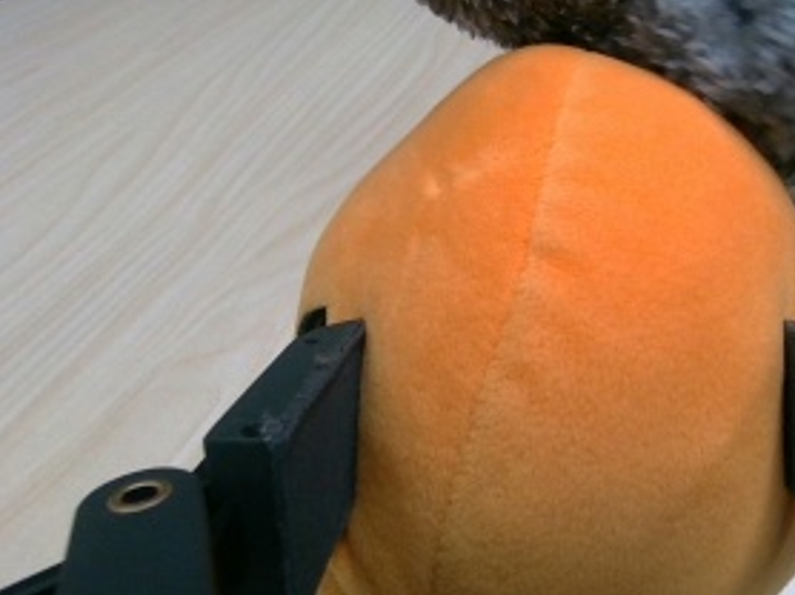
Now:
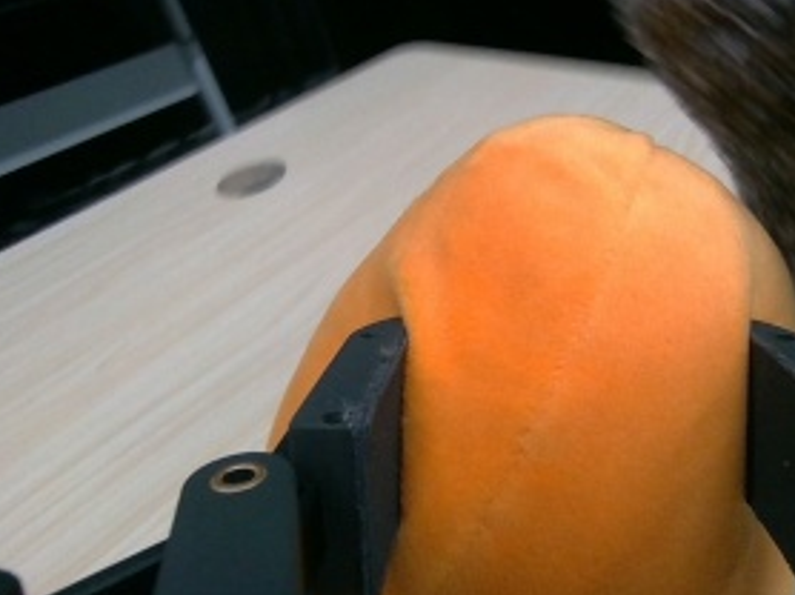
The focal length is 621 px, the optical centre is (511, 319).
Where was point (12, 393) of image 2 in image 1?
out of view
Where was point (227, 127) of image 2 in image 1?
out of view
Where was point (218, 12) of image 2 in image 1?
out of view
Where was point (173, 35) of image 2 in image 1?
out of view
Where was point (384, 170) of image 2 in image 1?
[73, 104]
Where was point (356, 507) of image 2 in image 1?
on the gripper
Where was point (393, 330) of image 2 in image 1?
on the gripper
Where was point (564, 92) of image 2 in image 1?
[295, 3]
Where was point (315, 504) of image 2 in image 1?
on the gripper
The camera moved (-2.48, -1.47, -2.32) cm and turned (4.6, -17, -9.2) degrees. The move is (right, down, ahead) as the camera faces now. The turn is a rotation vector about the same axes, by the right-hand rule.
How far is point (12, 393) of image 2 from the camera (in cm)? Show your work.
In image 1: out of view, so can't triangulate
Depth by eye: about 29.6 cm
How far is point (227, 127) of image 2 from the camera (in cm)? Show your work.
In image 1: out of view, so can't triangulate
Depth by eye: about 185.6 cm
